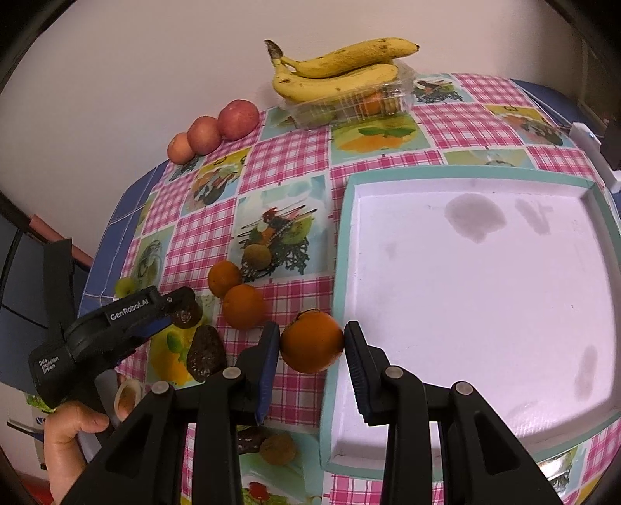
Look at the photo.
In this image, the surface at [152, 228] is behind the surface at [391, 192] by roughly 15.5 cm.
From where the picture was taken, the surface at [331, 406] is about 13.3 cm away.
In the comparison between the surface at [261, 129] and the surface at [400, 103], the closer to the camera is the surface at [400, 103].
